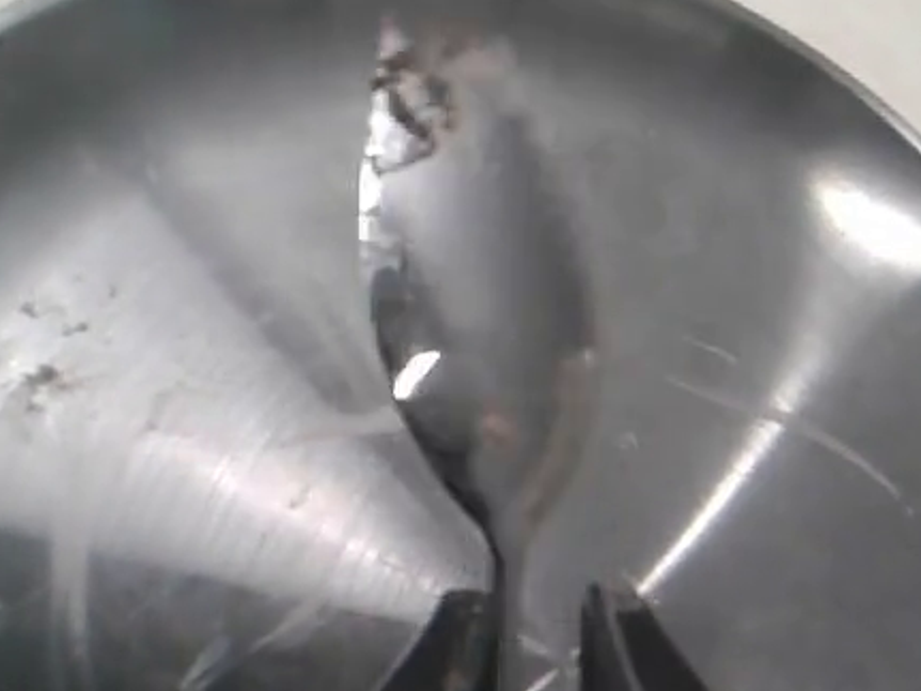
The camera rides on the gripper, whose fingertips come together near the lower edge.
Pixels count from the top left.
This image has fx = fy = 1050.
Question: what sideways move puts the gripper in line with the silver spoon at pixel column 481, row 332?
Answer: 0.4 inches left

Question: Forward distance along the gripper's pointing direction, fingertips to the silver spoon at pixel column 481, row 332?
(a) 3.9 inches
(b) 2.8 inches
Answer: b

